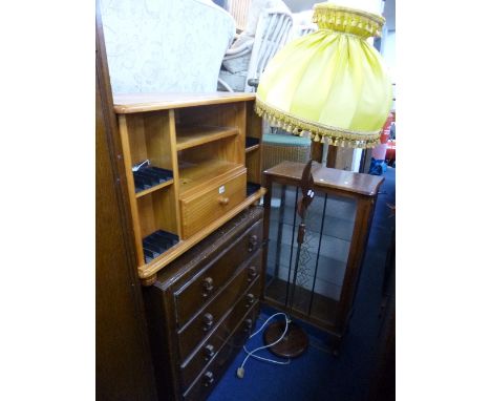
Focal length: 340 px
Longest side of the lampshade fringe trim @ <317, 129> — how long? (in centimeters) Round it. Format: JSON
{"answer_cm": 41}
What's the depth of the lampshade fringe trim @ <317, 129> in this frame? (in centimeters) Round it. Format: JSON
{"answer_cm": 108}
